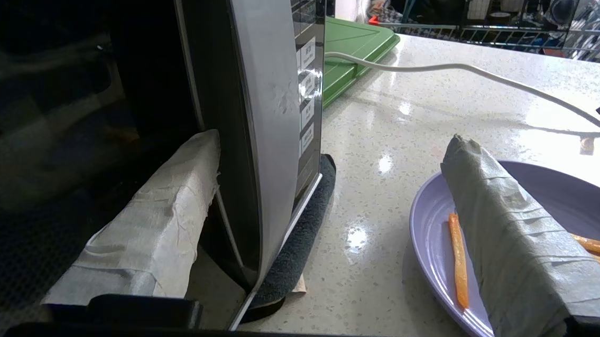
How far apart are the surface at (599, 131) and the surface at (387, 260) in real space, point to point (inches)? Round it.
I'd say 13 inches.
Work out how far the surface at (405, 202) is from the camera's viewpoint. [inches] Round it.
Its depth is about 13 inches.
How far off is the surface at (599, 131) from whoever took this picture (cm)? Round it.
Its depth is about 39 centimetres.
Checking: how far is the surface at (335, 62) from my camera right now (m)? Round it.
0.49 metres or so.
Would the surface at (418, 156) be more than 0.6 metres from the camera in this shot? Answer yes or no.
No
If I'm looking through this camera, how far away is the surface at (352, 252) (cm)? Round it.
28 centimetres from the camera.
